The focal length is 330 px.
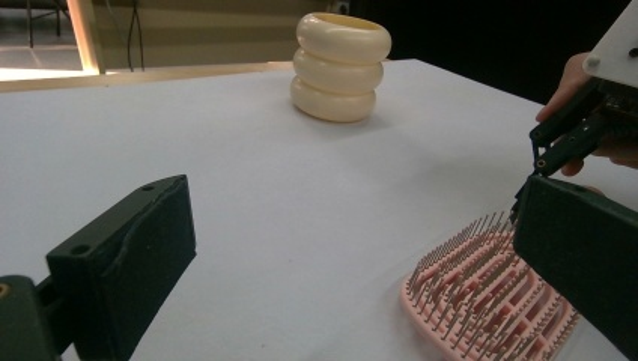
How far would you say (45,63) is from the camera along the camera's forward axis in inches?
84.63

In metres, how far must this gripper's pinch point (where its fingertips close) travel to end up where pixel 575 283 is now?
0.07

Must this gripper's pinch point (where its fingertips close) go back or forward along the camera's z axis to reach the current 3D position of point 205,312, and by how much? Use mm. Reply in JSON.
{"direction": "forward", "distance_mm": 46}

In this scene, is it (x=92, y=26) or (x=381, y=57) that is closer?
(x=381, y=57)

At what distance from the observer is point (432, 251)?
0.710ft

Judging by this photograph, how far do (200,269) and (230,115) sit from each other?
8.23 inches

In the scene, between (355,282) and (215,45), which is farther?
(215,45)

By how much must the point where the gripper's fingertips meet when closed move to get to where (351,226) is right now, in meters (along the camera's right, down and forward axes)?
(0.013, 0.024, 0.116)

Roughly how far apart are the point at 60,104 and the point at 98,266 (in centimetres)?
34.2

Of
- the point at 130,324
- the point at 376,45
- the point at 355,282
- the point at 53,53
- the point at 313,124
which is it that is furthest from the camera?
the point at 53,53

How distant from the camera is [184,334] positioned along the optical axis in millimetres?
148

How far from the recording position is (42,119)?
0.28 metres

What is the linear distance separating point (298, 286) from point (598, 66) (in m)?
0.19

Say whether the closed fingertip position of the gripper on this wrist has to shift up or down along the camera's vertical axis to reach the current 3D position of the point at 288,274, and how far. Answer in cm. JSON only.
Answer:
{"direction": "down", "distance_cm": 4.6}

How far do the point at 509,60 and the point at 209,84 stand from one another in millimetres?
1007

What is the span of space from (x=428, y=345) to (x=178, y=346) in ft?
0.39

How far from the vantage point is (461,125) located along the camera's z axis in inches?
16.77

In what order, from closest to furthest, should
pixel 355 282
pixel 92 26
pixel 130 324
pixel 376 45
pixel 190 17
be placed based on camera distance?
pixel 130 324 → pixel 355 282 → pixel 376 45 → pixel 92 26 → pixel 190 17

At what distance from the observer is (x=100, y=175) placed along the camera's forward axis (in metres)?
0.23

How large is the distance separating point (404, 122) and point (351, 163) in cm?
13.8

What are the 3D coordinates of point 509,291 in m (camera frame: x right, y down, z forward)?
(0.109, 0.063, 0.187)

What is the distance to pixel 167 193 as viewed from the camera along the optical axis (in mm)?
79

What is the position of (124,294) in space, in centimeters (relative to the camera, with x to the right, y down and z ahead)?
(-3.8, 2.2, 6.2)

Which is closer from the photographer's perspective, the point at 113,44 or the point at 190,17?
the point at 113,44

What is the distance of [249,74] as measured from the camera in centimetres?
46.7

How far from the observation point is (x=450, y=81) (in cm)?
59.6

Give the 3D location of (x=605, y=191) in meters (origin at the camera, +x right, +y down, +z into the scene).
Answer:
(0.293, 0.011, 0.331)
